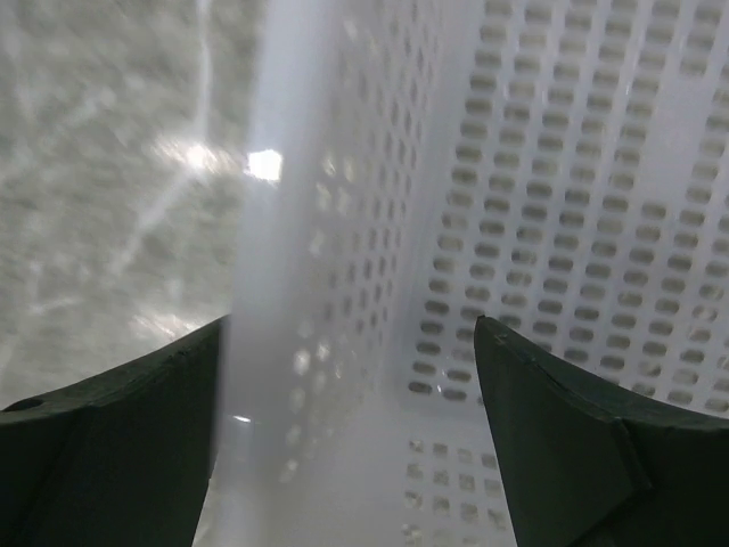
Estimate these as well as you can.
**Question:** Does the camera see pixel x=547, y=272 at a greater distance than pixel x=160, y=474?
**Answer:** yes

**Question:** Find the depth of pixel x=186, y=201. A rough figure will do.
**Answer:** 20 cm

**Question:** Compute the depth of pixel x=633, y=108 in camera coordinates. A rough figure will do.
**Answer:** 18 cm

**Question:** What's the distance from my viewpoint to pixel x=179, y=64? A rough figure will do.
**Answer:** 20 cm

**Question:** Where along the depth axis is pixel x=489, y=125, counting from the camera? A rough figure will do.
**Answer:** 19 cm

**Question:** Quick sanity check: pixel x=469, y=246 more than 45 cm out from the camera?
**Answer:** no

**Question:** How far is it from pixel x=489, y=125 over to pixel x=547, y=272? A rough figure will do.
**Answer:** 7 cm

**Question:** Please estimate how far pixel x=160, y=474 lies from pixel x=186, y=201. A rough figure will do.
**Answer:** 14 cm

